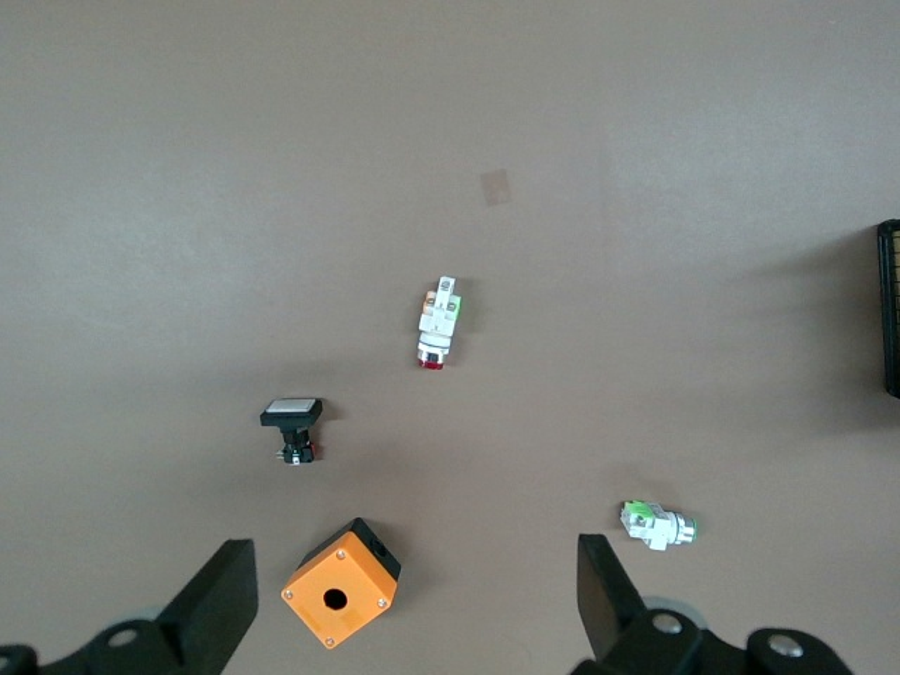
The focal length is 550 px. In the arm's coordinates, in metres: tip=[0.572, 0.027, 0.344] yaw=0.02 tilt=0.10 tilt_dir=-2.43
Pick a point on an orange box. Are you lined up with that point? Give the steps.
Orange box: pixel (342, 587)
Where the gripper would land: (471, 353)
Offset right in the image ≈ -0.115 m
Offset up in the image ≈ -0.200 m
Image right, in the arm's axes = (cos(yaw), sin(yaw)) = (cos(0.02), sin(0.02)) = (1.000, 0.020)
Image up, in the arm's axes = (-sin(yaw), cos(yaw)) = (-0.020, 1.000)
Move = offset right × image right + offset up × image up = -0.115 × (1.000, 0.020) + (-0.200) × (-0.020, 1.000) = (-0.111, -0.202) m
Goal = tip + move = (0.572, 0.027) + (-0.111, -0.202) = (0.461, -0.175) m
Distance to move = √((-0.111)² + (-0.202)²) = 0.230 m
Lined up (within 0.02 m)? 0.230 ≥ 0.02, so no
